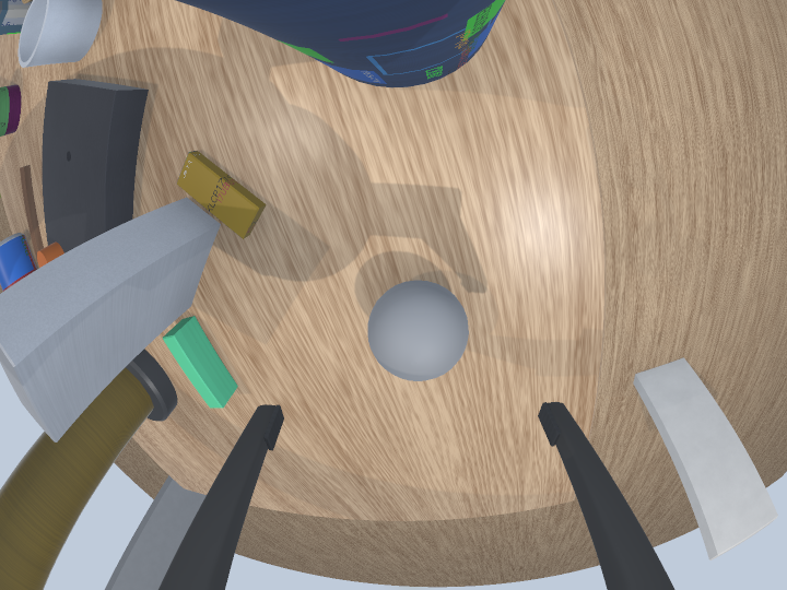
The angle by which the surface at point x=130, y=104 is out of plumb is 0 degrees.
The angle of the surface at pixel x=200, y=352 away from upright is 0 degrees.
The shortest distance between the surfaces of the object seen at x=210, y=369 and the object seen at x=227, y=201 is 3 inches.
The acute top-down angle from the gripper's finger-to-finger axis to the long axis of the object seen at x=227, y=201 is 39 degrees.
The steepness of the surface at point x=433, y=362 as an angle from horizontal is 21 degrees.
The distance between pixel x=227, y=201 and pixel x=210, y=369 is 4 inches.
